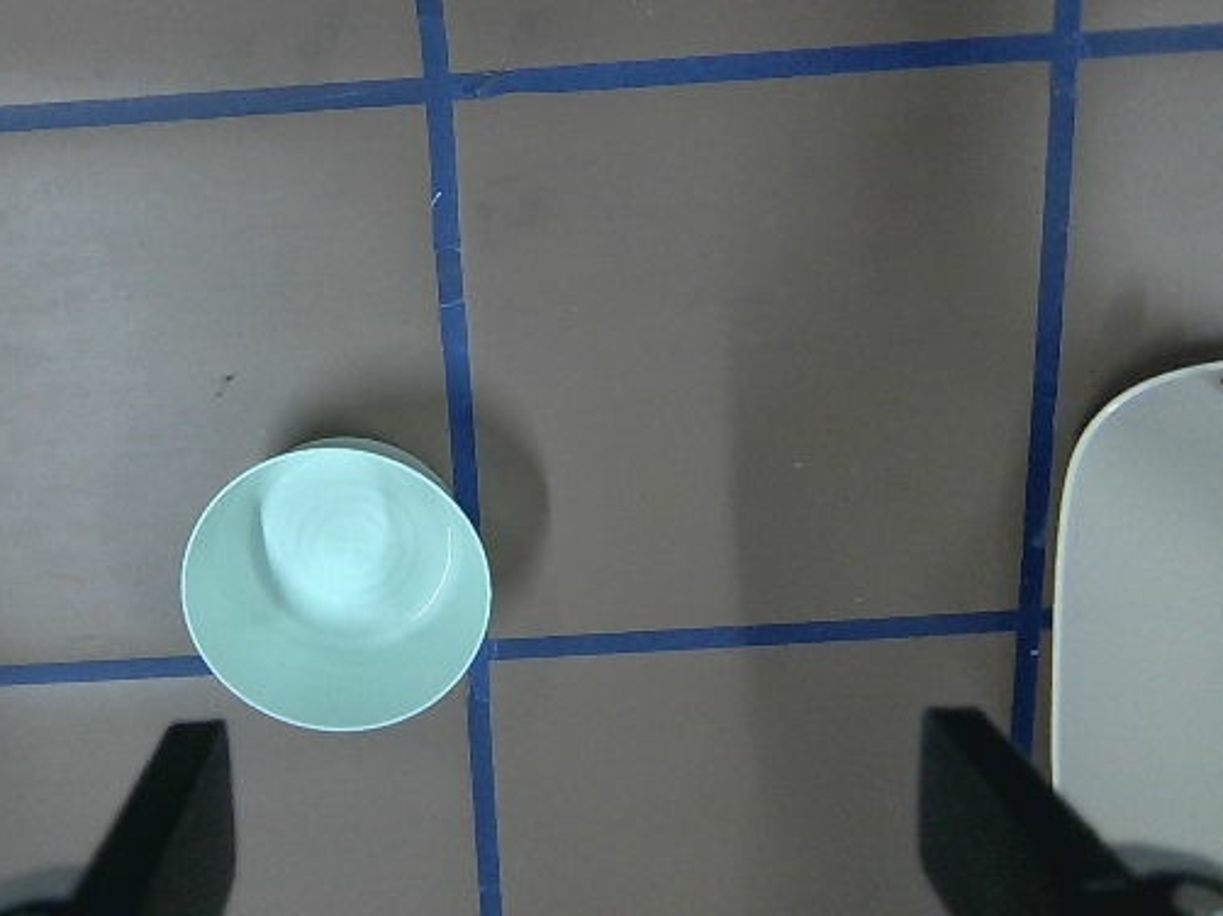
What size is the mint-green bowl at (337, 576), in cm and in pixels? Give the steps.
Physical size ~ 11.7 cm
Edge pixels: (198, 645), (476, 533)
Size in pixels = sqrt((476 - 198)**2 + (645 - 533)**2) = 300 px
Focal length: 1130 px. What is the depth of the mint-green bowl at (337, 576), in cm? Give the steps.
Depth = focal length * physical size / size in pixels = 1130 * 11.7 / 300 = 44.1 cm
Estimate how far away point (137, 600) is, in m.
0.482
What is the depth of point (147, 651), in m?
0.488
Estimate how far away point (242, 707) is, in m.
0.494
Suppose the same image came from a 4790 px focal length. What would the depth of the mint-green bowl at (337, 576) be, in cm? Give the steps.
Depth = focal length * physical size / size in pixels = 4790 * 11.7 / 300 = 186.8 cm
